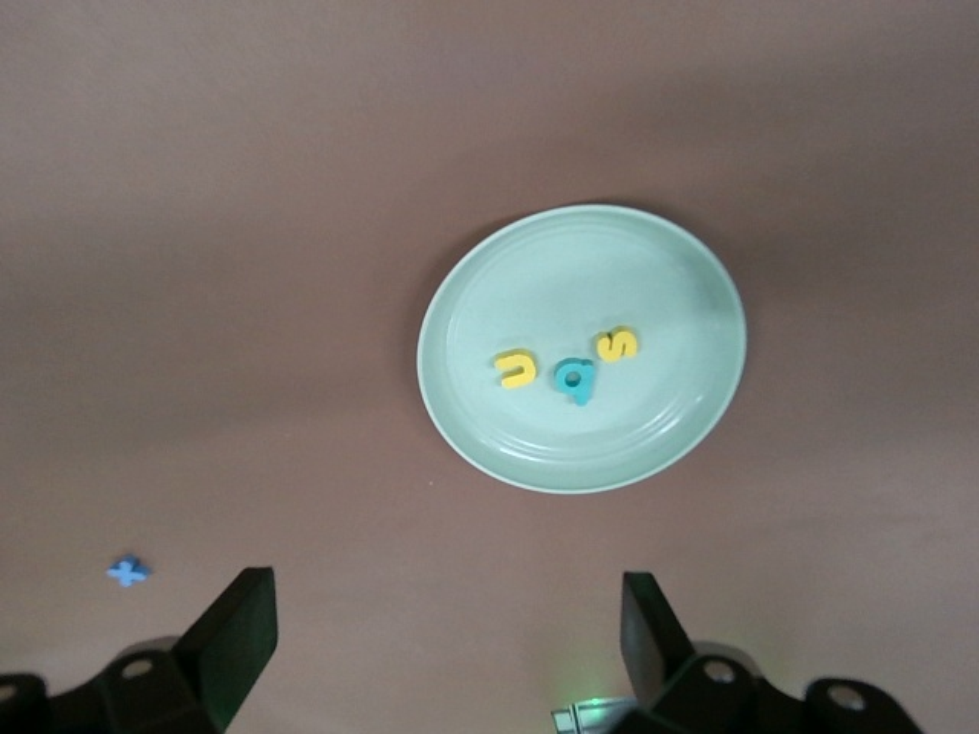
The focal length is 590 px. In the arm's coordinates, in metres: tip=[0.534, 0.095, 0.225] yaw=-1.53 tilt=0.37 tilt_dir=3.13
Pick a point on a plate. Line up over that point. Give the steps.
Plate: at (582, 445)
Where the gripper would land: (476, 297)
Error right in the picture ≈ 0.069 m
Error up in the picture ≈ -0.112 m
Picture right, in the arm's axes = (cos(yaw), sin(yaw)) = (cos(-1.53), sin(-1.53)) = (0.041, -0.999)
Picture up, in the arm's axes = (-sin(yaw), cos(yaw)) = (0.999, 0.041)
Move = error right × picture right + error up × picture up = 0.069 × (0.041, -0.999) + (-0.112) × (0.999, 0.041) = (-0.109, -0.074) m
Target = tip + move = (0.534, 0.095) + (-0.109, -0.074) = (0.425, 0.021) m
Distance to move = √((-0.109)² + (-0.074)²) = 0.132 m
Lined up to begin with (within 0.02 m)? 0.132 ≥ 0.02, so no
